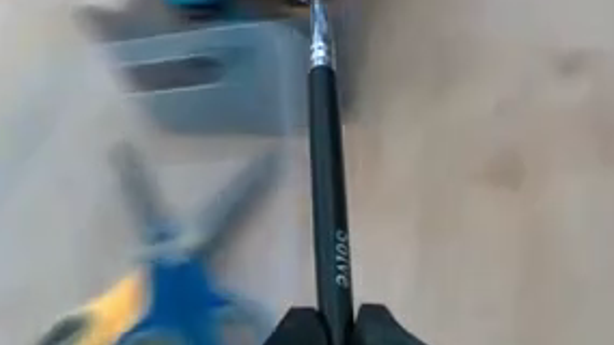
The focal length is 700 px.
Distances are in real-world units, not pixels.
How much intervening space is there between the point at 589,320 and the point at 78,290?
0.240 meters

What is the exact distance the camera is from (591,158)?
349mm

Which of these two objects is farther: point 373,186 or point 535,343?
point 373,186

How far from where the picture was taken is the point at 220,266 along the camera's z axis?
13.48 inches

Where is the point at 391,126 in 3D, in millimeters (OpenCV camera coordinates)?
(45, -25, 387)

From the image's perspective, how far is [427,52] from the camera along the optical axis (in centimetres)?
42.1

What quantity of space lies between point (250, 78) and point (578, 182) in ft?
0.547

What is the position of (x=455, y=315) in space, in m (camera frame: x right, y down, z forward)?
(0.064, 0.063, 0.305)

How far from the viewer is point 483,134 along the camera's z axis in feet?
1.220

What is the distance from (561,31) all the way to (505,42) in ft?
0.103

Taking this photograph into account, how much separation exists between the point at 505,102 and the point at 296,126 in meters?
0.113

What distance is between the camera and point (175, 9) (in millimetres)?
376

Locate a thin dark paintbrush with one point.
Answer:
[324,182]

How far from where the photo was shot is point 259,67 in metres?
0.346

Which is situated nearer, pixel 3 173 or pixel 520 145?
pixel 520 145

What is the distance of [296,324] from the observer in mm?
98

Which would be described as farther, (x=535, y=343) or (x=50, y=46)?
(x=50, y=46)

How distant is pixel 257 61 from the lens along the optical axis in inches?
13.46
